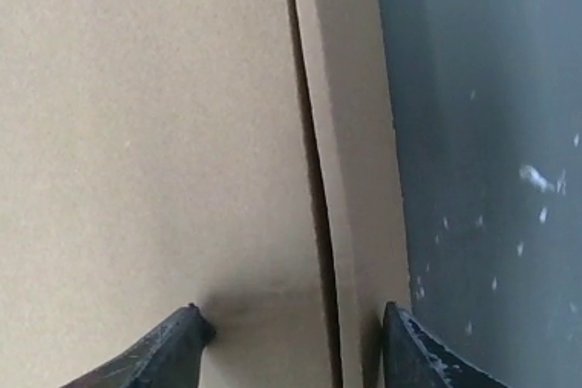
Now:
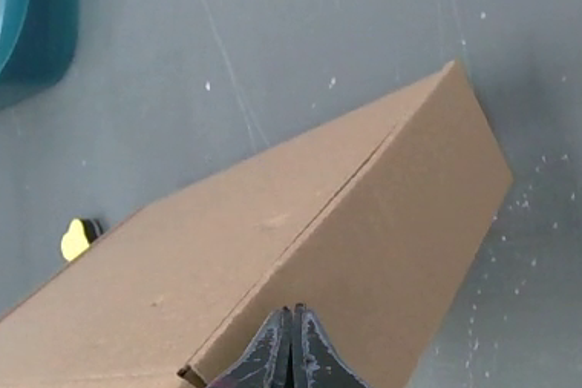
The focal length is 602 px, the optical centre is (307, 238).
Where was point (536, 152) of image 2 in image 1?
[435, 212]
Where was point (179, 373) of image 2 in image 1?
moved
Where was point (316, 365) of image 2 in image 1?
on the gripper
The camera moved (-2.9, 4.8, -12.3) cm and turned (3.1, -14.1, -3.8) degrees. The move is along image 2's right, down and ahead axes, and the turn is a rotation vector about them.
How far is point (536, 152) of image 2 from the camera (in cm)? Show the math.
Same point in image 1: (435, 212)
Lens distortion: small
Without the rotation = (435, 212) rotated by (-3.1, 14.1, 3.8) degrees = (602, 258)
Shift in y = 258 − 152 = 106 px
Pixels from centre = 258 − 238 = 20 px
Depth = (focal length × move down − pixels from centre × move ahead) / shift = (602 × 4.8 − 20 × (-12.3)) / 106 = (2889.6 − (-246)) / 106 = 3135.6 / 106 = 29.6 cm
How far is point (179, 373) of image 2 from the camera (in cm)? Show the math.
Same point in image 1: it moved, so can't triangulate
Depth ≈ 13.5 cm
